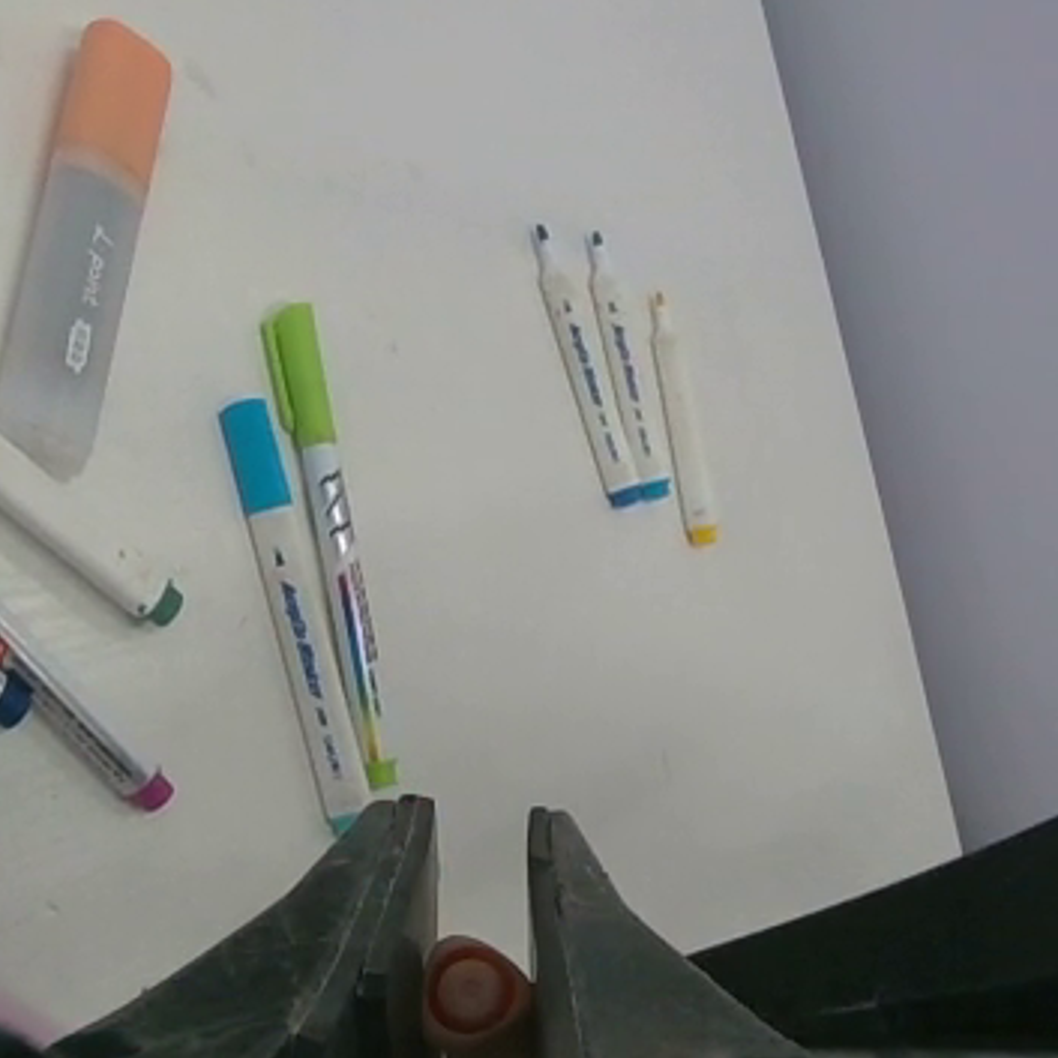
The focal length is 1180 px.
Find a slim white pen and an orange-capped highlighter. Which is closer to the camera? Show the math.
Slim white pen: at (570, 313), depth ≈ 44.9 cm
Orange-capped highlighter: at (58, 355), depth ≈ 26.6 cm
Compare the depths: 26.6 < 44.9
Answer: orange-capped highlighter
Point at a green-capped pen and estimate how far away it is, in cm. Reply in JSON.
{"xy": [289, 334], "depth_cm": 33.1}
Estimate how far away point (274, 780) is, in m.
0.313
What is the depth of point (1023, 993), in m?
0.137
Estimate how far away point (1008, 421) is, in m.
0.687
